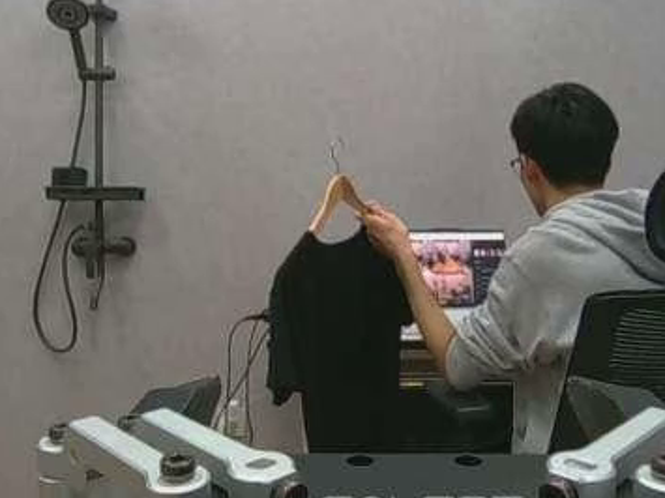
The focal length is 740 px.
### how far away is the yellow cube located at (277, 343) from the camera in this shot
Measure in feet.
no yellow cube visible

